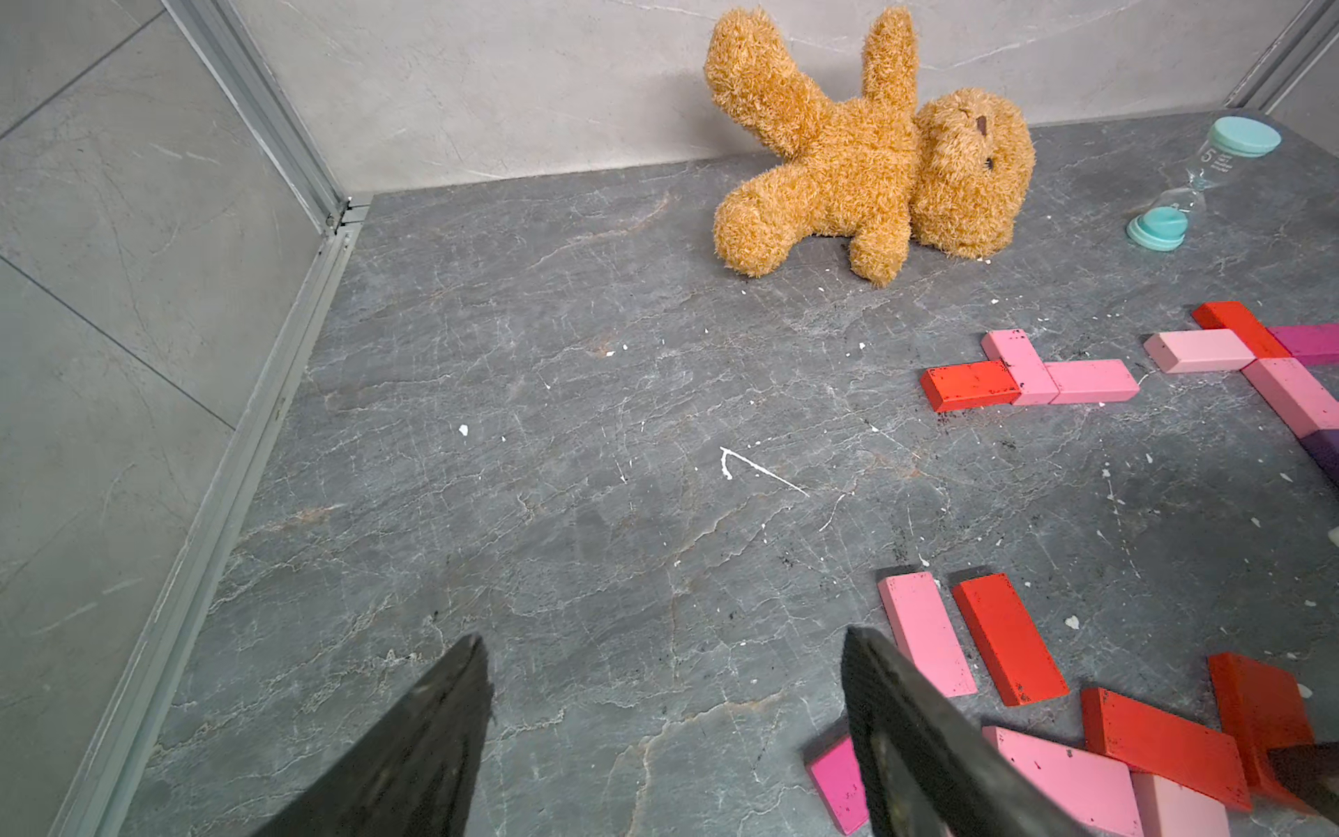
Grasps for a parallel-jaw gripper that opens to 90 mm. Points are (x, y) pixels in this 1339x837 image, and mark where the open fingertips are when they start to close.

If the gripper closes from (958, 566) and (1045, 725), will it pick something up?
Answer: Yes

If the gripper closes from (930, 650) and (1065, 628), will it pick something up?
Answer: No

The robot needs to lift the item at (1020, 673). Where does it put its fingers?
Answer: [[941, 575], [1064, 714]]

